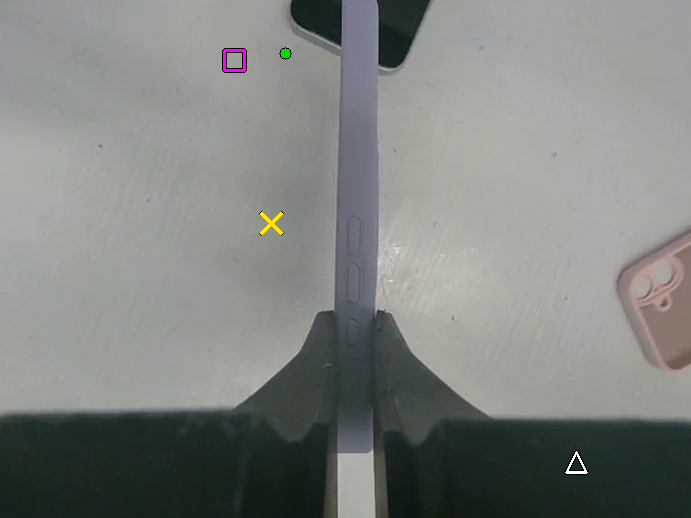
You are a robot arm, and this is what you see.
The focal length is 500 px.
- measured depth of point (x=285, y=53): 278 mm
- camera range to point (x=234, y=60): 275 mm
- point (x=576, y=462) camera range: 31 mm
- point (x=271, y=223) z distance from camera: 284 mm
